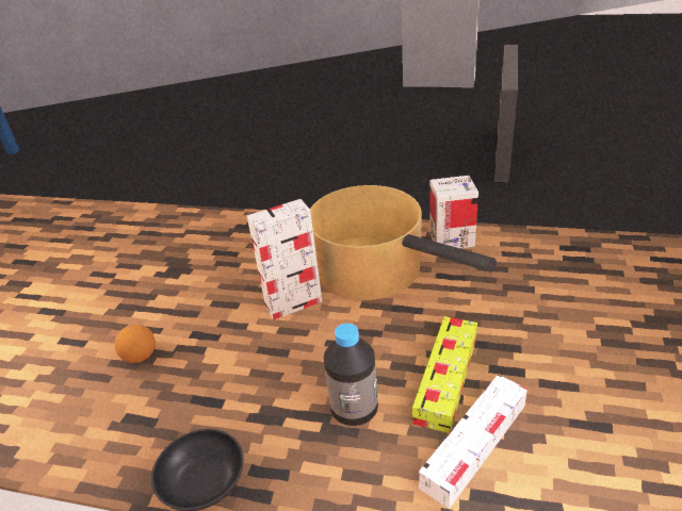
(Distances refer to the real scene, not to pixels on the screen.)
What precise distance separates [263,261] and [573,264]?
0.55 metres

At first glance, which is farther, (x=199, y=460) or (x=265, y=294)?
(x=265, y=294)

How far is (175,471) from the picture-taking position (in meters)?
0.78

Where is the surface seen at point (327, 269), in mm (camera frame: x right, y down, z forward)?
(-23, 25, 1029)

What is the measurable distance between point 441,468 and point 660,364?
386 mm

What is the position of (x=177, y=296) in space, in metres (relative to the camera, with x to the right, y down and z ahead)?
(-0.297, 0.074, 1.086)

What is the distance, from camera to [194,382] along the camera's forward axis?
914 millimetres

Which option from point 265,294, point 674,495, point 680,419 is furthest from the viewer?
point 265,294

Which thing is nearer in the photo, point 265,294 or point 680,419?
point 680,419

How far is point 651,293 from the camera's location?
0.99 metres

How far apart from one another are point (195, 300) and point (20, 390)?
30.5cm

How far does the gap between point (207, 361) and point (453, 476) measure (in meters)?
0.43

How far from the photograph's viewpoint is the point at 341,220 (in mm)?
1154

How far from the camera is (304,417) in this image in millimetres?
843

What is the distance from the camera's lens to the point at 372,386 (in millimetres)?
800

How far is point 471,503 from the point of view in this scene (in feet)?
2.36

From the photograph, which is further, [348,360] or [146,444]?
[146,444]

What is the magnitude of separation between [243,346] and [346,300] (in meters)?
0.20

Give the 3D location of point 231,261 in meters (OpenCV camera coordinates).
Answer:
(-0.212, 0.011, 1.160)

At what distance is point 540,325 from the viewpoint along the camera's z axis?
95.3cm

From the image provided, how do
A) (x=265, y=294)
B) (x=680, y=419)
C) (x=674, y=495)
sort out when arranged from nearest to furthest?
(x=674, y=495) → (x=680, y=419) → (x=265, y=294)

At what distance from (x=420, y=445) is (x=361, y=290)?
30.8cm

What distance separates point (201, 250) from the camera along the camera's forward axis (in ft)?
3.93
